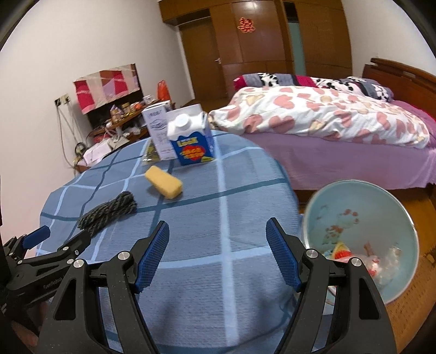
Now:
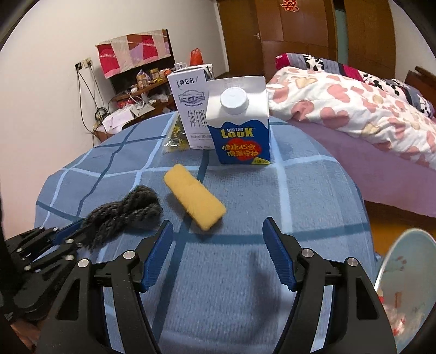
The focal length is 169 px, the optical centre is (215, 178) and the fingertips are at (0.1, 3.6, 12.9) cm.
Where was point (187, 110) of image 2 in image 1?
[156, 133]
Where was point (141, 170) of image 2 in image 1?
[128, 178]
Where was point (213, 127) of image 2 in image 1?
[172, 140]
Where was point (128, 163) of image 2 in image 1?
[117, 176]
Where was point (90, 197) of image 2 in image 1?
[89, 202]
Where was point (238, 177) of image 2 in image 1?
[192, 170]
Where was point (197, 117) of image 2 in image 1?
[163, 137]
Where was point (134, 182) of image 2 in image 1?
[123, 186]
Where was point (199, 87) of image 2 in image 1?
[162, 116]
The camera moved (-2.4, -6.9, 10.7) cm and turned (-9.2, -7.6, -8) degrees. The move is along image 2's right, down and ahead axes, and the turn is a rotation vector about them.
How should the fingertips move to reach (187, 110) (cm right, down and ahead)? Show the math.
In image 1: (156, 133)
Lens distortion: too large to triangulate
Depth ~ 22.2 cm
Right of the camera ~ -4.0 cm
Down from the camera ~ -9.6 cm
From the fingertips = (right, down, depth) - fingertips = (-4.0, -9.6, 22.2) - (0.1, 3.6, 12.9) = (-4.1, -13.2, 9.3) cm
Between the fingers? no
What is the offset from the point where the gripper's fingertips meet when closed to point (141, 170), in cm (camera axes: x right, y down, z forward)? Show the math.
In image 1: (128, 178)
Lens distortion: small
Without the rotation = (128, 178) rotated by (9.2, 7.6, 8) degrees = (156, 141)
Disparity in y = 141 - 170 = -29 px
Pixels from centre = 141 - 178 = -37 px
Depth = (focal length * move down - pixels from centre * move ahead) / disparity = (169 * (-6.9) - (-37) * 10.7) / (-29) = (-1166.1 - (-395.9)) / (-29) = -770.2 / (-29) = 26.6 cm
Right of the camera ~ -12.7 cm
Down from the camera ~ -1.3 cm
From the fingertips = (right, down, depth) - fingertips = (-12.7, -1.3, 26.6) - (0.1, 3.6, 12.9) = (-12.8, -4.9, 13.7) cm
Between the fingers? no
